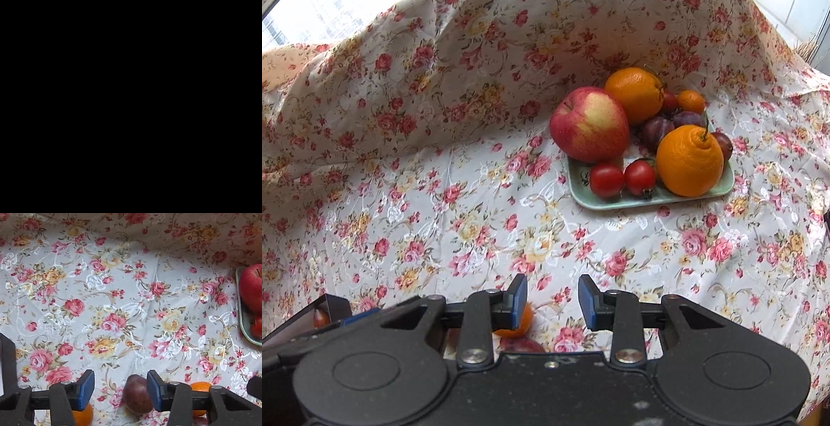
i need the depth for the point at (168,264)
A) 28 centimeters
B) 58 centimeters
A)
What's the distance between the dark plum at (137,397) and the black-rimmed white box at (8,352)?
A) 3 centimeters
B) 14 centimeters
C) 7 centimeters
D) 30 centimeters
B)
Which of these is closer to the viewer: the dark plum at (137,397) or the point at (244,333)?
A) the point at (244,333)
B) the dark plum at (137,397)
B)
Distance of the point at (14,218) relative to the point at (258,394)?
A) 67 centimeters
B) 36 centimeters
B)
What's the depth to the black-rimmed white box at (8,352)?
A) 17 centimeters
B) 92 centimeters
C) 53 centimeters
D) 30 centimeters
A)
